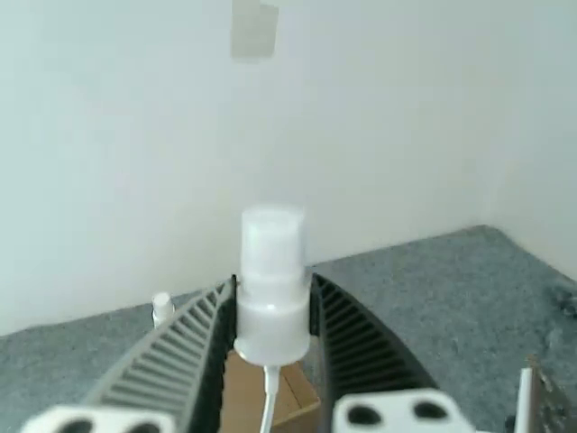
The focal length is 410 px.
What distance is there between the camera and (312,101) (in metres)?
0.557

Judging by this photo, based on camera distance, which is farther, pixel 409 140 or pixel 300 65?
pixel 409 140

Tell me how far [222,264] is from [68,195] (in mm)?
241

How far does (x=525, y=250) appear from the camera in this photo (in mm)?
788

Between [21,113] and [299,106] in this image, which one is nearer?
[21,113]

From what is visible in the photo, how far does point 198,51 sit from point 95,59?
0.109 metres

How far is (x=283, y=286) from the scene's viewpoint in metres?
0.121

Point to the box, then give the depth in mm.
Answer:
[297, 397], 469 mm

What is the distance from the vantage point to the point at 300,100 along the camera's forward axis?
0.550 meters

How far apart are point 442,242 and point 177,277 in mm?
506

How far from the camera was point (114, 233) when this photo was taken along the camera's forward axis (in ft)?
1.774

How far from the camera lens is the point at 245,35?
0.474 metres

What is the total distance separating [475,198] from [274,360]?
790 mm

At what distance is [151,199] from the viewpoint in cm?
53.9

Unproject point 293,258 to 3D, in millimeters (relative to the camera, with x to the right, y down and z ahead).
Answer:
(2, 12, 120)

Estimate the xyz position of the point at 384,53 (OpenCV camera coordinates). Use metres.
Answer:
(0.134, -0.226, 0.560)

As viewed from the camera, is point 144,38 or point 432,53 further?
point 432,53

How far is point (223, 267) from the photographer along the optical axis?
2.106 feet
